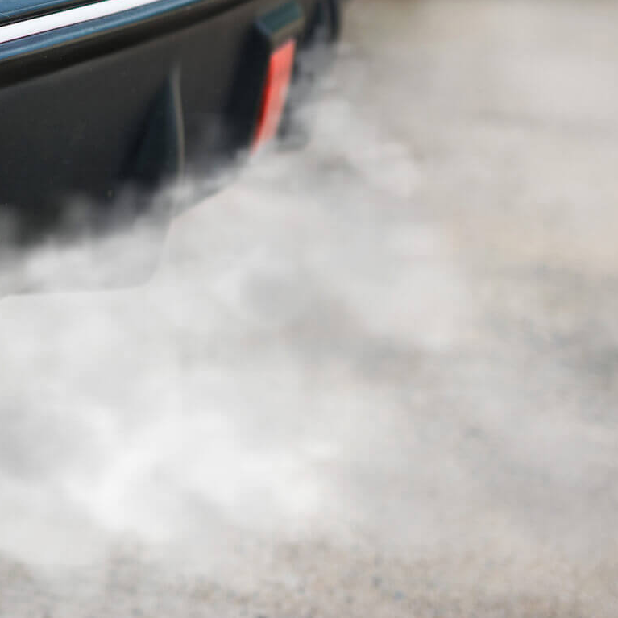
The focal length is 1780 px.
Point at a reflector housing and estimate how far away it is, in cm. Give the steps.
Pixel: (275, 93)
Edges: (256, 151), (288, 39)
Apparent size = sqrt((288 - 256)^2 + (151 - 39)^2) = 116 px
Physical size: about 8.4 cm
Distance from the camera = focal length * physical size / apparent size = 1780 * 8.4 / 116 = 128.9 cm
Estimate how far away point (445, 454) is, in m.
1.239
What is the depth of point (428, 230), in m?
1.675
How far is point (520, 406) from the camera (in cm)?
131.4
